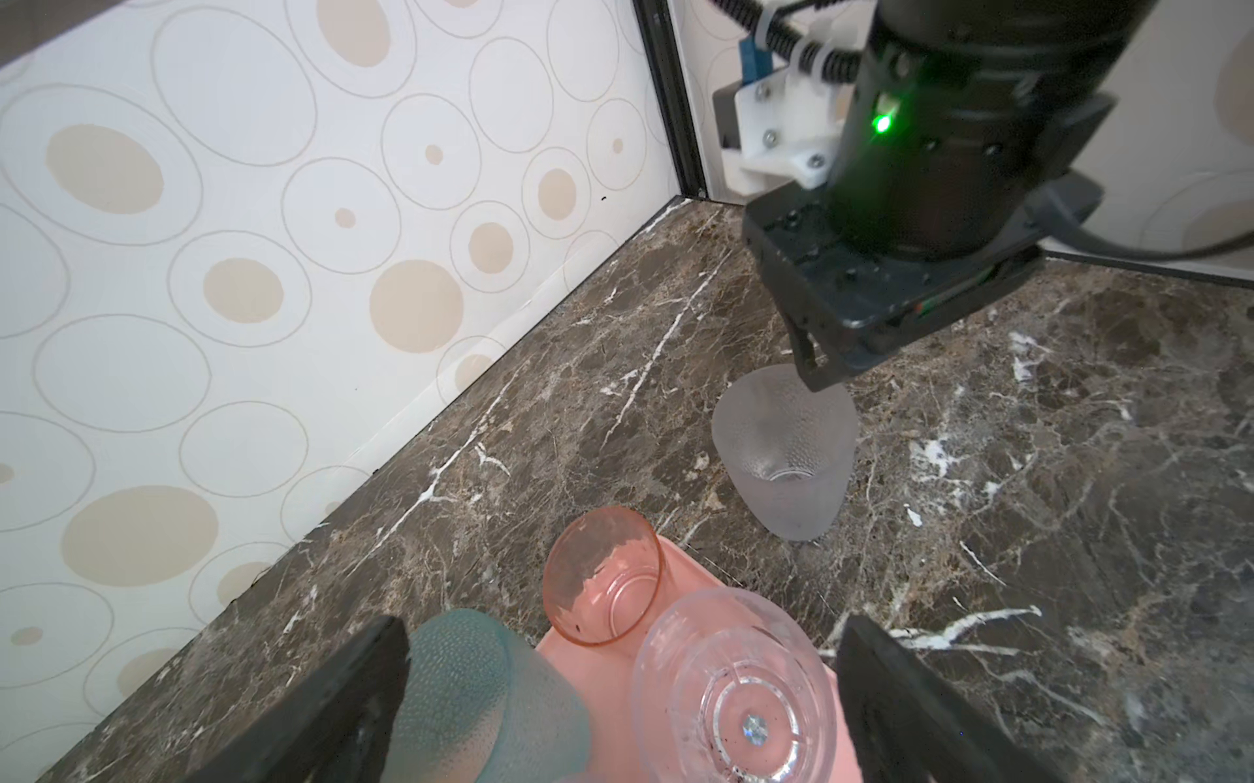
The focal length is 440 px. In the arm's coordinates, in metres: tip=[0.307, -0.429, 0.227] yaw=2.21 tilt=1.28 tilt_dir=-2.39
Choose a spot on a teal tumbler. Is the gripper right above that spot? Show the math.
Teal tumbler: at (490, 716)
Where the gripper would land: (757, 775)
Offset right in the picture ≈ -0.094 m
Offset up in the picture ≈ 0.011 m
Picture right, in the arm's axes = (cos(yaw), sin(yaw)) = (cos(2.21), sin(2.21)) = (-0.597, 0.803)
Picture up, in the arm's axes = (-sin(yaw), cos(yaw)) = (-0.803, -0.597)
Move = offset right · picture right + offset up · picture up = -0.094 · (-0.597, 0.803) + 0.011 · (-0.803, -0.597) = (0.047, -0.082) m
New position = tip + move = (0.307, -0.429) + (0.047, -0.082) = (0.354, -0.511) m
Length of the move = √(0.047² + (-0.082)²) = 0.095 m
Lined up (within 0.02 m)? 0.095 ≥ 0.02, so no
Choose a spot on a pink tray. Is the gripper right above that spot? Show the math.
Pink tray: at (598, 673)
Where the gripper would land: (757, 775)
Offset right in the picture ≈ -0.091 m
Offset up in the picture ≈ 0.053 m
Picture right, in the arm's axes = (cos(yaw), sin(yaw)) = (cos(2.21), sin(2.21)) = (-0.597, 0.803)
Picture up, in the arm's axes = (-sin(yaw), cos(yaw)) = (-0.803, -0.597)
Move = offset right · picture right + offset up · picture up = -0.091 · (-0.597, 0.803) + 0.053 · (-0.803, -0.597) = (0.012, -0.105) m
New position = tip + move = (0.307, -0.429) + (0.012, -0.105) = (0.319, -0.534) m
Length of the move = √(0.012² + (-0.105)²) = 0.106 m
Lined up (within 0.02 m)? 0.106 ≥ 0.02, so no
